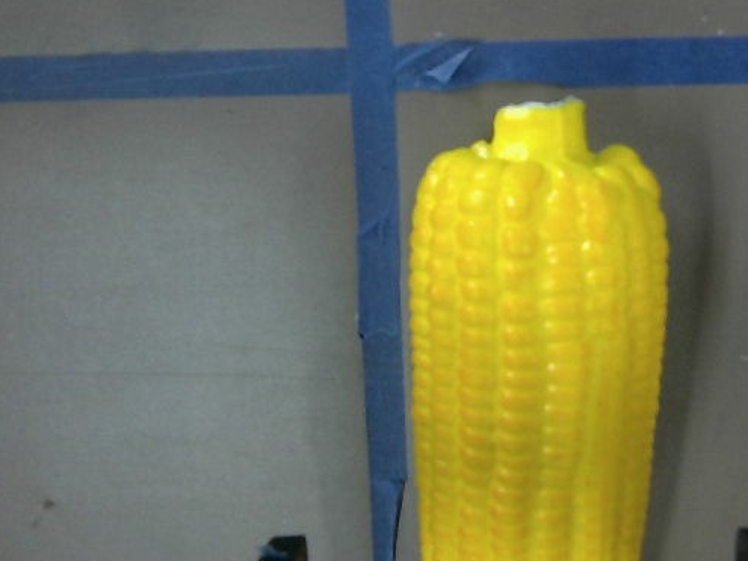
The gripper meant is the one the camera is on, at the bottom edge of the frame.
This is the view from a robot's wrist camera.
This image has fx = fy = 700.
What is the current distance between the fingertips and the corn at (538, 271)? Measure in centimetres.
about 7.3 cm

